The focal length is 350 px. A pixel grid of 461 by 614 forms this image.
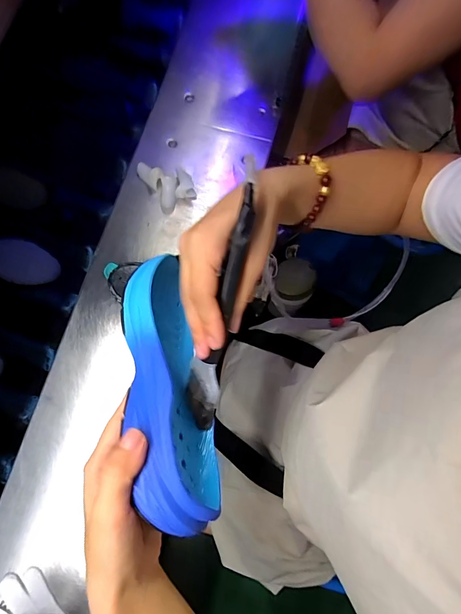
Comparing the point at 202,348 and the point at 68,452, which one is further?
the point at 68,452

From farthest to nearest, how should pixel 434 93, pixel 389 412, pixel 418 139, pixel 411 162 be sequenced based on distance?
pixel 418 139 > pixel 434 93 > pixel 411 162 > pixel 389 412

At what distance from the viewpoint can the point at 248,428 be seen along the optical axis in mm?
458

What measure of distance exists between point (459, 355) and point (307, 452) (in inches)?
5.28

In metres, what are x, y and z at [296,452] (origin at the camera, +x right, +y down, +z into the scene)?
(0.055, 0.132, 0.304)

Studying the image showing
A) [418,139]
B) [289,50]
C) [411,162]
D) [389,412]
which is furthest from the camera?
[289,50]

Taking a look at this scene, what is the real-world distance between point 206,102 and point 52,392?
611 millimetres

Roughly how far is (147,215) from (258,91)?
0.356 m

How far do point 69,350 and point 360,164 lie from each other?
1.510ft

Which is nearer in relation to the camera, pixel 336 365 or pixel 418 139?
pixel 336 365

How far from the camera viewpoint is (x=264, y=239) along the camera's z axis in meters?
0.259

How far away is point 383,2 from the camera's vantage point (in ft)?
3.218

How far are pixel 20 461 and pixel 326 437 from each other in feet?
1.473

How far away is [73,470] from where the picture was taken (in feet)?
1.496

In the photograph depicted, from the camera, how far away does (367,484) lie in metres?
0.218

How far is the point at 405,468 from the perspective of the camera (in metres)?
0.198

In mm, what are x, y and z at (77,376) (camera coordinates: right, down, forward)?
(-244, 113, 507)

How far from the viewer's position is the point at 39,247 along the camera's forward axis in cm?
59.9

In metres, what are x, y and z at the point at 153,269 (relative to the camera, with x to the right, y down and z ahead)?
(-0.071, -0.030, 0.301)

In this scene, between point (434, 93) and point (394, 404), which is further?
point (434, 93)

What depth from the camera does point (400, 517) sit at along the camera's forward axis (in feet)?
0.620

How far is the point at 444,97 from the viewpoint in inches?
24.44

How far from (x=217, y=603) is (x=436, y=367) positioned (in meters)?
1.350
